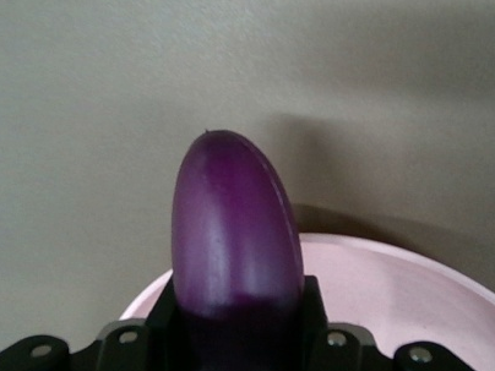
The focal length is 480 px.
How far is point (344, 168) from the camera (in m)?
0.19
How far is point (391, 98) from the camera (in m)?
0.18
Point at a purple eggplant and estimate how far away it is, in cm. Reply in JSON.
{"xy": [235, 239], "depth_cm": 11.9}
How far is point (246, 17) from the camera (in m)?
0.18
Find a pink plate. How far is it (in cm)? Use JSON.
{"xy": [390, 290], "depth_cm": 17.9}
